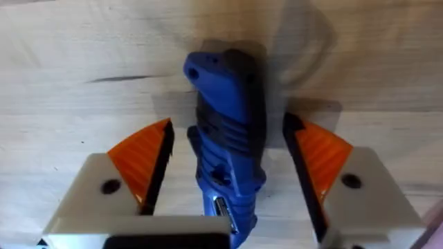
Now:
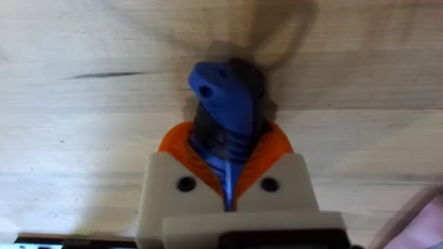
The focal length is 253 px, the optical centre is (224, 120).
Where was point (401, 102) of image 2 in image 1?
[404, 102]
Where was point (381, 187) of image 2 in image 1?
hidden
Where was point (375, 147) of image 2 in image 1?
[382, 151]
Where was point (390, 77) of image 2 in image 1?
[389, 77]
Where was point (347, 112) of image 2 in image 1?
[349, 113]
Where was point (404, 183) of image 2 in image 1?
[418, 192]
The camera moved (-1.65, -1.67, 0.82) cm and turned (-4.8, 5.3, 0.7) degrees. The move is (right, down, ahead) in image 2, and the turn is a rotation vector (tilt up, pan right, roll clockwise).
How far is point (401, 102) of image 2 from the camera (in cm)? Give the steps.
Match in image 1: (404, 102)
Lens distortion: small
Corrected for the turn = (404, 102) rotated by (4.8, -5.3, -0.7) degrees = (372, 80)
Parallax in x = 372 - 401 = -29 px
Pixels from centre = 372 - 224 = 148 px
Depth = (focal length * move right - pixels from centre * move ahead) / parallax = (253 * (-1.65) - 148 * 0.82) / (-29) = (-417.45 - 121.36) / (-29) = -538.81 / (-29) = 18.6 cm
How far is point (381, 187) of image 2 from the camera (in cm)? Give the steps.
Match in image 1: hidden, so can't triangulate
Depth ~ 24.3 cm
